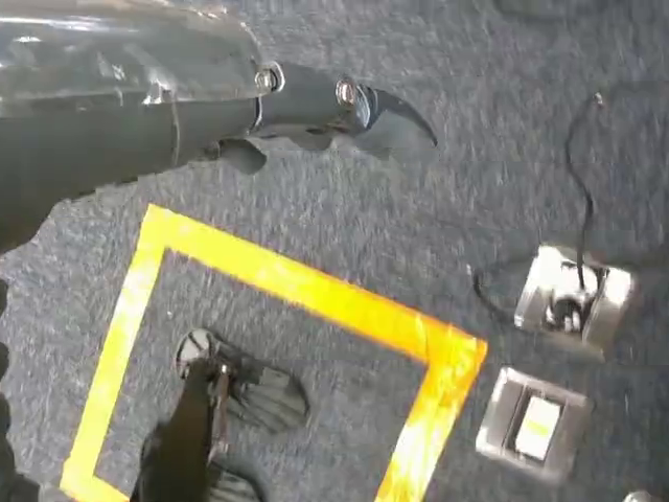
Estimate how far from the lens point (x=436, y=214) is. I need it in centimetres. About 63.7 cm.
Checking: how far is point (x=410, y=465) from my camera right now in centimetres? About 64.6 cm.
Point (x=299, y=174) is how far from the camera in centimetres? About 70.2 cm.
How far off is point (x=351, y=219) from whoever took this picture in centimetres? About 67.4 cm.
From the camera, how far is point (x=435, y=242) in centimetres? About 63.6 cm.
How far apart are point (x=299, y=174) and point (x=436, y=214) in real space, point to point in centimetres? About 22.0 cm.
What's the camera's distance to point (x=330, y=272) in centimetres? About 68.4 cm.
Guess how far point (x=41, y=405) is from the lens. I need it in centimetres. About 86.8 cm.
